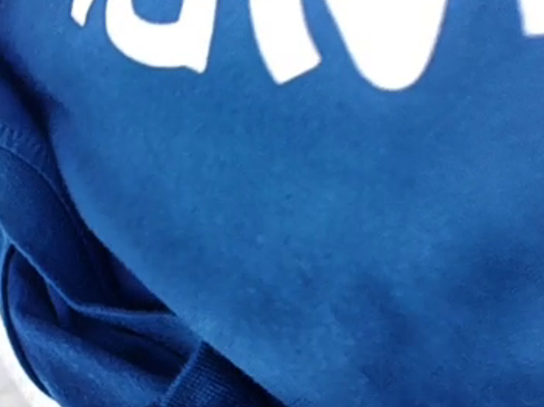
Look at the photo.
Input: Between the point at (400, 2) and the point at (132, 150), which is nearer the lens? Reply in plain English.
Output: The nearer to the camera, of the point at (132, 150) and the point at (400, 2), is the point at (400, 2).
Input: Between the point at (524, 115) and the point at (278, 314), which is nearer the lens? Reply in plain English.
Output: The nearer to the camera, of the point at (278, 314) and the point at (524, 115), is the point at (524, 115).
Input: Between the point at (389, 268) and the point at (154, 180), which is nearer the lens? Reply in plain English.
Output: The nearer to the camera, of the point at (154, 180) and the point at (389, 268), is the point at (389, 268).
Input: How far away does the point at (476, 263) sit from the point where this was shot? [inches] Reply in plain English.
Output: From the lens, the point at (476, 263) is about 2.6 in away.
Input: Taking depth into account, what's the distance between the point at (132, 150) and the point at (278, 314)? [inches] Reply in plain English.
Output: In the real scene, the point at (132, 150) and the point at (278, 314) are separated by 1.6 in, point to point.
